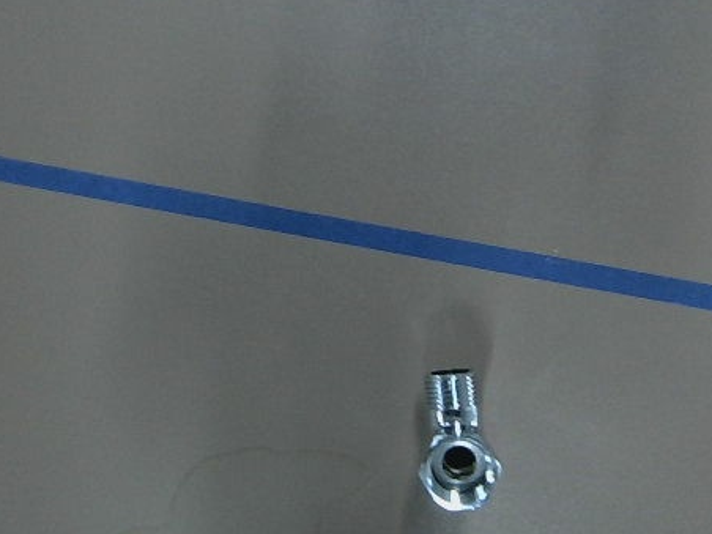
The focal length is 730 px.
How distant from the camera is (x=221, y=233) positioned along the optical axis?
0.30 m

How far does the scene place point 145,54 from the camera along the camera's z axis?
29.5 cm

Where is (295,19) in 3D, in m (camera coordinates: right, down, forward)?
(-0.024, -0.099, 0.289)

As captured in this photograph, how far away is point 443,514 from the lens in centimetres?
29.6

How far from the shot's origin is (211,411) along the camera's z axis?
30.3 cm

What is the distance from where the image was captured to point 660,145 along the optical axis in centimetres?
28.0

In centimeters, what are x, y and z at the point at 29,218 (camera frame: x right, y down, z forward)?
(-13.3, -2.0, 30.4)

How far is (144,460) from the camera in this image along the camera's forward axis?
1.005ft

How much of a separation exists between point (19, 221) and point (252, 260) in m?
0.10

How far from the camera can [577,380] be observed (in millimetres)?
288

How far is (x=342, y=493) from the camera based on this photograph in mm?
300

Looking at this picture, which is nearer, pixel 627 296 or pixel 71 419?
pixel 627 296

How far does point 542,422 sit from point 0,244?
23.1 centimetres

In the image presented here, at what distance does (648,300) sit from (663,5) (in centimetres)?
11.6

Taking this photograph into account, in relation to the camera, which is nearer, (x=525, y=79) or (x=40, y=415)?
(x=525, y=79)

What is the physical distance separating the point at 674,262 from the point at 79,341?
0.791ft

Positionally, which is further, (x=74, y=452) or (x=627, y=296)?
(x=74, y=452)

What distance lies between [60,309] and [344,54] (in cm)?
15.5

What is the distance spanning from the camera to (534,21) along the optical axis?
28.1cm

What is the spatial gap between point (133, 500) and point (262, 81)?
0.18m

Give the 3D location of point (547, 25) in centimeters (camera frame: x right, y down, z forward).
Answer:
(7.6, -9.5, 28.1)
